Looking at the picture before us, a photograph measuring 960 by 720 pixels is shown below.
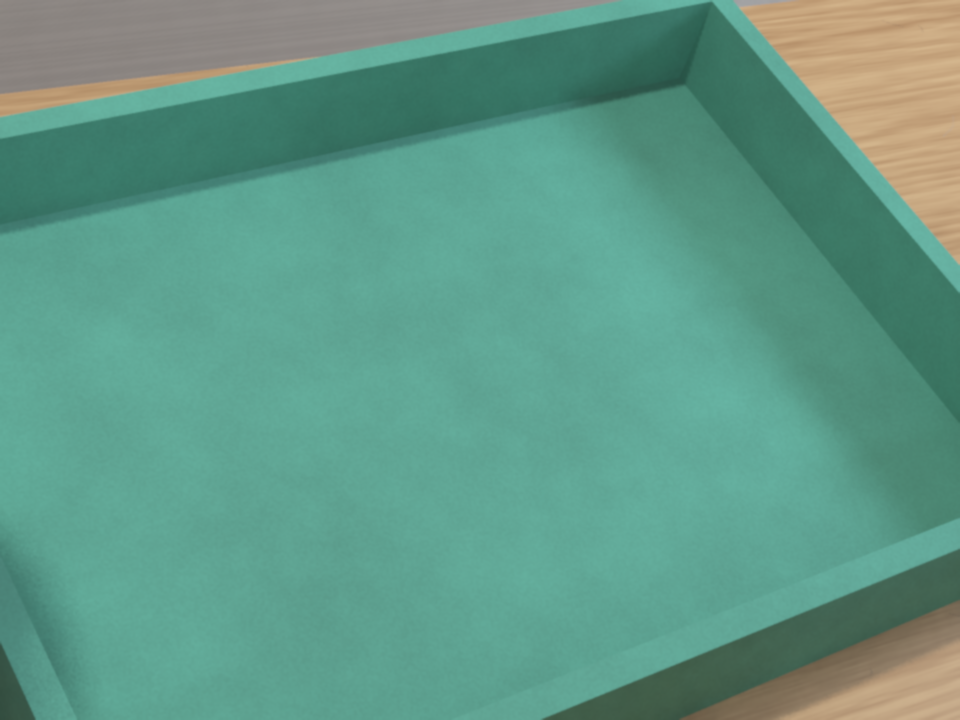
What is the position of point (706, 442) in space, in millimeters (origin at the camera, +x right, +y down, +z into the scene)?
(55, 20, 455)

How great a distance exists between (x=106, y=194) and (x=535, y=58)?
0.12 meters

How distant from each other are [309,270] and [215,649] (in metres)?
0.11

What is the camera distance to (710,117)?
1.758 ft

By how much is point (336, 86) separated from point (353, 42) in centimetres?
26.3

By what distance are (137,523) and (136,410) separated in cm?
3.1

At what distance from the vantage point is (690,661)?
14.94 inches

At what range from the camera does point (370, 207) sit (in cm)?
47.9

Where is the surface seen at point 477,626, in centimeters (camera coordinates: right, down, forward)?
(-0.1, 5.7, 40.5)

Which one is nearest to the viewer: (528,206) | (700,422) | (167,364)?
(167,364)

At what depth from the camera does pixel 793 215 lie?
0.52 m

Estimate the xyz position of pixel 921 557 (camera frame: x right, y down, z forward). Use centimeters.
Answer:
(9.6, 4.3, 41.0)

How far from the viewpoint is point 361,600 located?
402 millimetres

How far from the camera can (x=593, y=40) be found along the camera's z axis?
0.51m

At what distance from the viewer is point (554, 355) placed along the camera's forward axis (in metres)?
0.46

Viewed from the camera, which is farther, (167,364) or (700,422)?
(700,422)

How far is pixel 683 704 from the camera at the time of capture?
1.309 feet

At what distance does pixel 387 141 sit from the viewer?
496 millimetres

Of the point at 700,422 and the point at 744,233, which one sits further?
the point at 744,233

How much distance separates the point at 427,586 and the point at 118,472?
0.07m

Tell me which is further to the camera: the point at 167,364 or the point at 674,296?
the point at 674,296

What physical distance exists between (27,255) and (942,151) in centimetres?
27.2

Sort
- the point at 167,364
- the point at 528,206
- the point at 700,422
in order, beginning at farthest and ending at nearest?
the point at 528,206 → the point at 700,422 → the point at 167,364
